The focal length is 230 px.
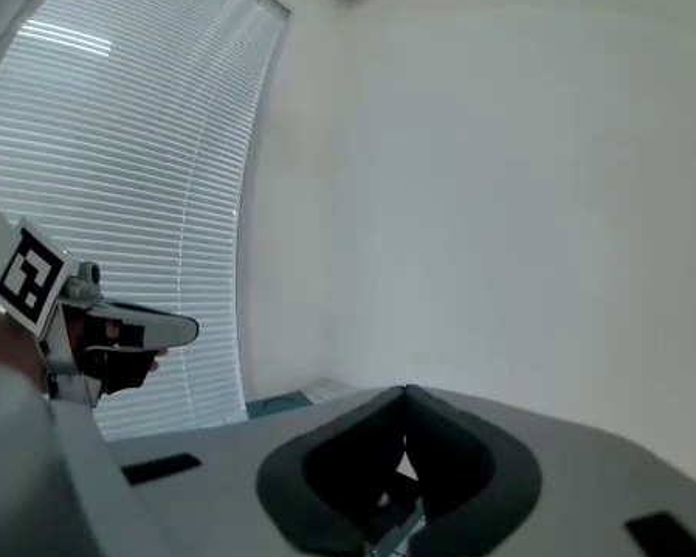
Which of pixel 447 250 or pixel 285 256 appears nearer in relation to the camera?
pixel 447 250

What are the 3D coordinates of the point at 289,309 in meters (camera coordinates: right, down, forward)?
(-0.196, 0.102, 0.789)

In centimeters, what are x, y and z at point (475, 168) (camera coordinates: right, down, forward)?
(30.4, -27.9, 48.9)

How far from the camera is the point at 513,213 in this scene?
42.7 centimetres

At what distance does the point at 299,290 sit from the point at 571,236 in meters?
0.792

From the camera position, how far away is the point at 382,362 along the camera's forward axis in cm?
67.6

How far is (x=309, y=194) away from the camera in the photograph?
85.2 cm

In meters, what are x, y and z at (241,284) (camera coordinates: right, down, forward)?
(-0.315, 0.018, 0.692)

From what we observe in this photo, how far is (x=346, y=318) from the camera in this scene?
0.780 meters

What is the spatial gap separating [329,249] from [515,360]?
0.674 metres

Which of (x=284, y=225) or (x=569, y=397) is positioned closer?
(x=569, y=397)

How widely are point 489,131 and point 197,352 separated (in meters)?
0.962

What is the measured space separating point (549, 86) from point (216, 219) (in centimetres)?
96.8

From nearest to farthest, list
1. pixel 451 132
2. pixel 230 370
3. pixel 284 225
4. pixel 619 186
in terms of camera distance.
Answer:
pixel 619 186 < pixel 451 132 < pixel 230 370 < pixel 284 225

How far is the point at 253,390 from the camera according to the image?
683 mm

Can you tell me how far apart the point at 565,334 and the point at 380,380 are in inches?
20.43

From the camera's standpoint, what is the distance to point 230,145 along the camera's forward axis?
673mm

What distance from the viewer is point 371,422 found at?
7.9 centimetres

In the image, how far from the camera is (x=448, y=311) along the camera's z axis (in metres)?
0.536

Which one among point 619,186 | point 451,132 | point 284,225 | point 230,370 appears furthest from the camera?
point 284,225

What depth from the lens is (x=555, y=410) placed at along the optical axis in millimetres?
343

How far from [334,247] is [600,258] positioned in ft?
2.513

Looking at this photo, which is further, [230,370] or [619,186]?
[230,370]
